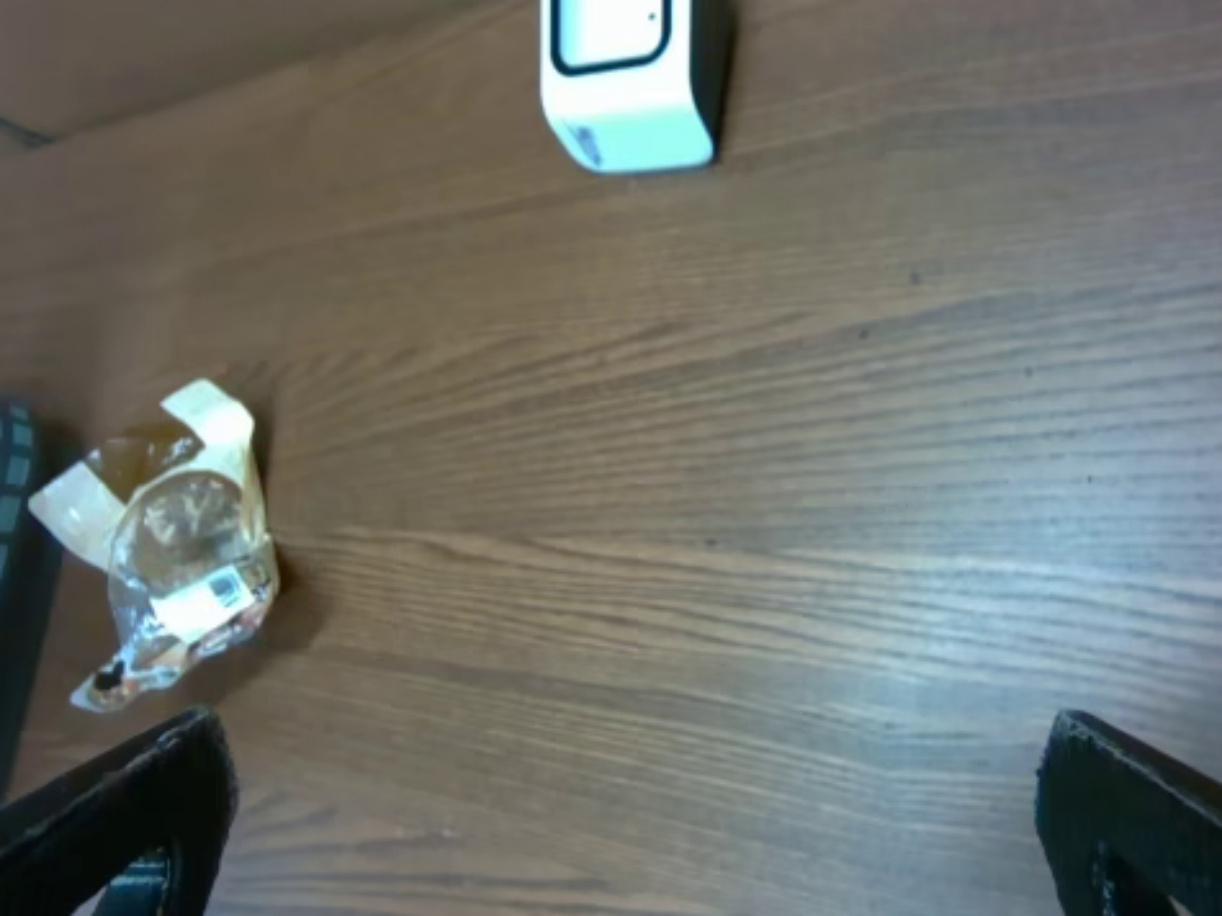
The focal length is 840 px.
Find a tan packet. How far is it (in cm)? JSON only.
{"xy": [155, 508], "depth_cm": 50.8}
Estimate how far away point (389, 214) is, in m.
0.574
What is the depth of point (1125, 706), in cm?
32.1
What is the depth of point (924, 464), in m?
0.375
